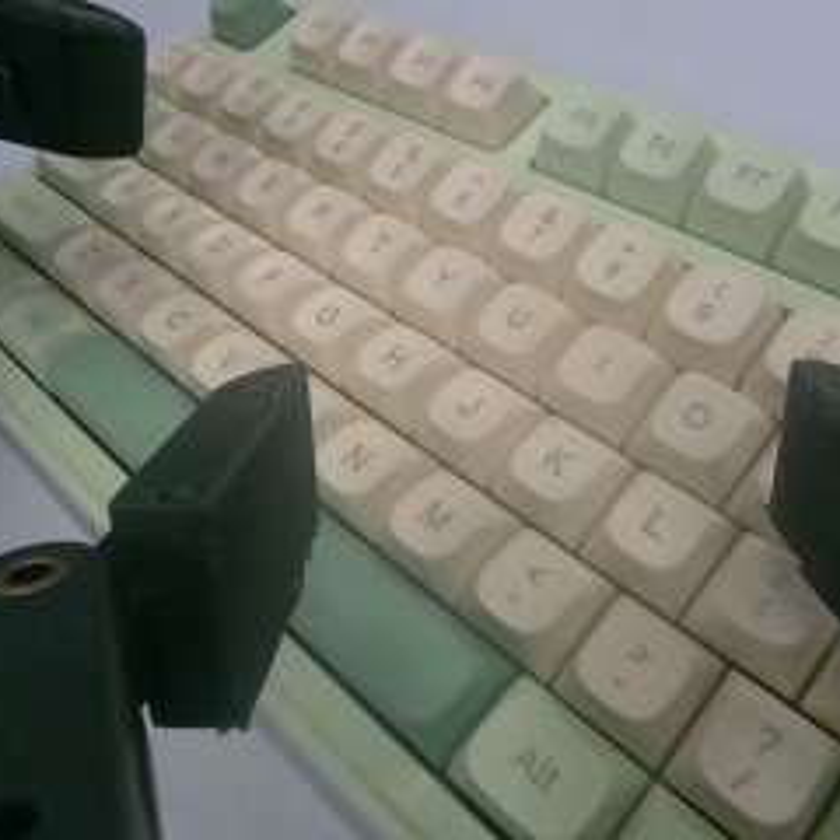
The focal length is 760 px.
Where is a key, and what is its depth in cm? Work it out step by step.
Position in the image: (635, 680)
Edge pixels: (582, 641), (688, 716)
Size in pixels = √((688 - 582)² + (716 - 641)²) = 130 px
Physical size ≈ 1.7 cm
Distance = focal length · physical size / size in pixels = 760 · 1.7 / 130 = 9.9 cm
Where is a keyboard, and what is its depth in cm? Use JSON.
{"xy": [547, 267], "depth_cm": 14.4}
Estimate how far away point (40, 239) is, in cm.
17.9
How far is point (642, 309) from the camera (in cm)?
13.4
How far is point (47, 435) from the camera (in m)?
0.155
